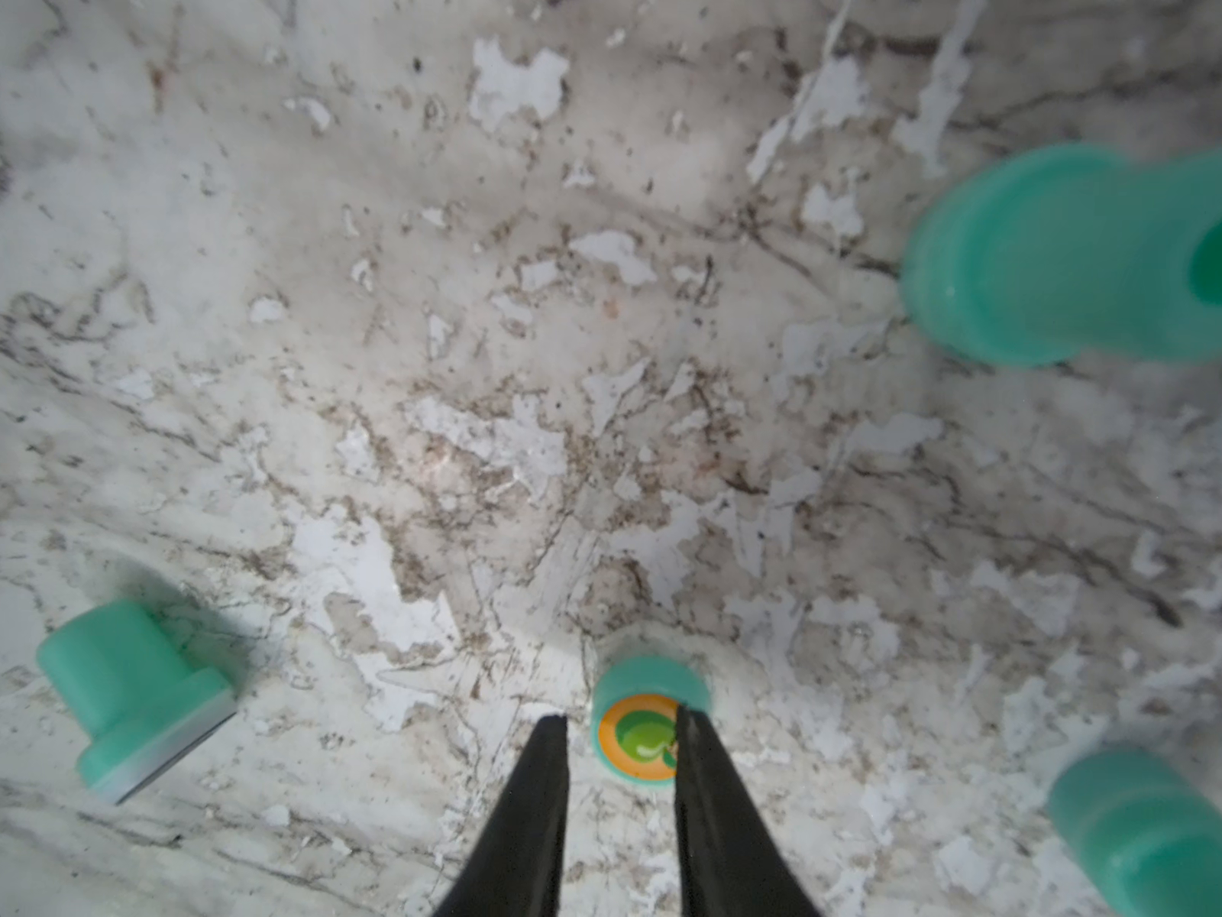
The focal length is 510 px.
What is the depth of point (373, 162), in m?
0.09
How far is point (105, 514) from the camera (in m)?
0.11
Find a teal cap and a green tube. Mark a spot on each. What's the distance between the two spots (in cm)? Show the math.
Teal cap: at (148, 704), depth ≈ 10.5 cm
Green tube: at (1080, 250), depth ≈ 5.5 cm
Gap across the image ≈ 16.0 cm
Depth gap = 10.5 - 5.5 = 5.0 cm
Total distance = sqrt(gap across the image^2 + depth gap^2) = sqrt(16.0^2 + 5.0^2) = 16.8 cm
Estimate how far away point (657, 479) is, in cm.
9.8
